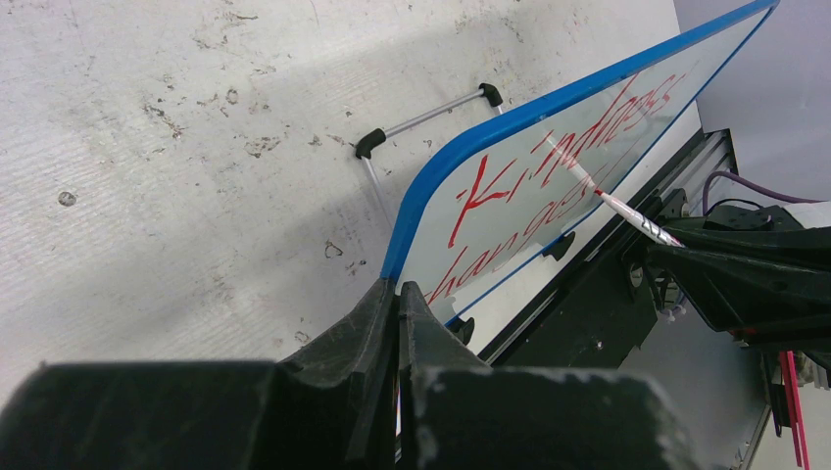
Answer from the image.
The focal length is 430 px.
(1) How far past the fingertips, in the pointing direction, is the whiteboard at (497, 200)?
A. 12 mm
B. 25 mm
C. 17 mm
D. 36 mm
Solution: D
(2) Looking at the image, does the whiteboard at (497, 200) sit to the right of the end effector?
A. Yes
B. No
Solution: A
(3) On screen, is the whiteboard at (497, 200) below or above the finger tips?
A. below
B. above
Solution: B
